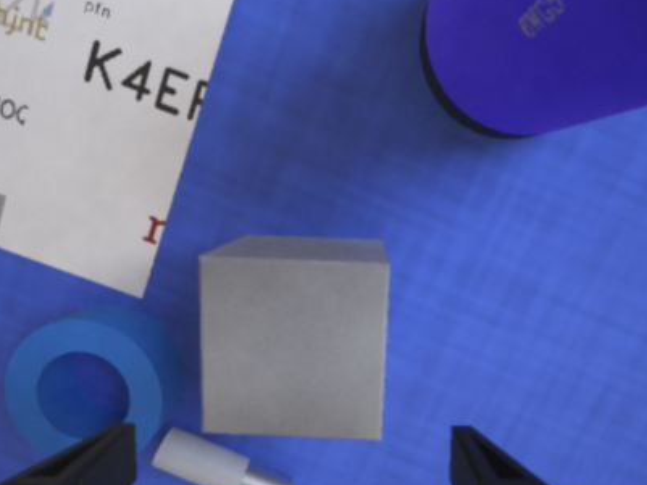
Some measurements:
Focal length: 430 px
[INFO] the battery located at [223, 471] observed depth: 15.7 cm
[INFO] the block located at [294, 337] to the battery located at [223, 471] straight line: 8.0 cm
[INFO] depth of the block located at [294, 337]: 11.1 cm
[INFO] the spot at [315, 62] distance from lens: 14.8 cm
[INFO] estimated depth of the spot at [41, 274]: 16.7 cm
